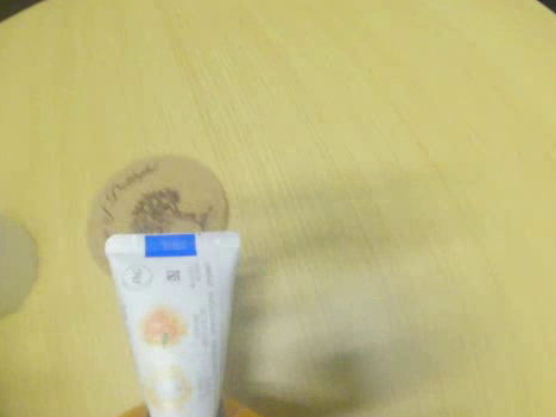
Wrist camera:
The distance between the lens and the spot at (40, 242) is 0.221 meters.
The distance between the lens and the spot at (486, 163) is 0.227 meters.
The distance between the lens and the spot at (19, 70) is 0.324 meters.
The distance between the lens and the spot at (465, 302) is 0.189 meters.
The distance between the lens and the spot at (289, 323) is 0.190 meters.
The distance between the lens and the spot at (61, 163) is 0.251 meters.
